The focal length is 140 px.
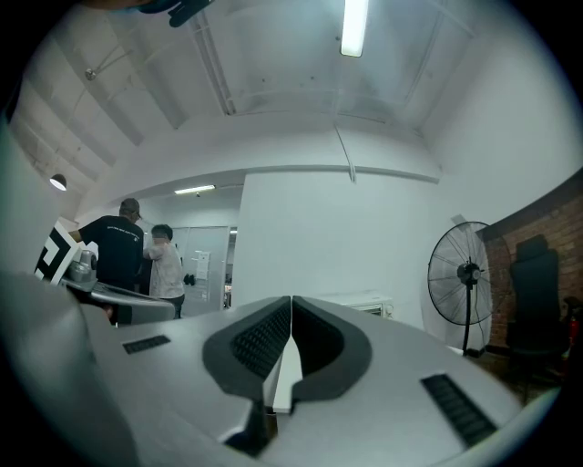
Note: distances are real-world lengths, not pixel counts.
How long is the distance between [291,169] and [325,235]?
690 mm

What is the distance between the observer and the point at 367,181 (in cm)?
115.2

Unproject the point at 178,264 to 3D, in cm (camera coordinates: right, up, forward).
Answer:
(-126.9, -37.1, 126.5)

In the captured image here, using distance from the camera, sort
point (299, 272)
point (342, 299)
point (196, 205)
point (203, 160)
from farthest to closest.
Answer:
point (196, 205)
point (203, 160)
point (299, 272)
point (342, 299)

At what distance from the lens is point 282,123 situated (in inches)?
54.78

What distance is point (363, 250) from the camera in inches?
38.18

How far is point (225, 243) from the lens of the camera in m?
3.001

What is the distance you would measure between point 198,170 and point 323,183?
1.316m

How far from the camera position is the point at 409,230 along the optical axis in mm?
994

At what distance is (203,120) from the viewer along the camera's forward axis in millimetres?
1580

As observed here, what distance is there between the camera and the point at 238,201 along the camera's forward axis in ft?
10.452

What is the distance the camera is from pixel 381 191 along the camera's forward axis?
111.8 cm

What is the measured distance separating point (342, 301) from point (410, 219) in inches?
39.59

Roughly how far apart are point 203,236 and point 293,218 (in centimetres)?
300.2

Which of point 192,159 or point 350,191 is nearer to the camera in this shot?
point 350,191

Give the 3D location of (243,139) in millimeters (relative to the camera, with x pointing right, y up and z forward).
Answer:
(-547, 1038, 1337)

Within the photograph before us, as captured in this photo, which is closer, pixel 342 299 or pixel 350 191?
pixel 342 299
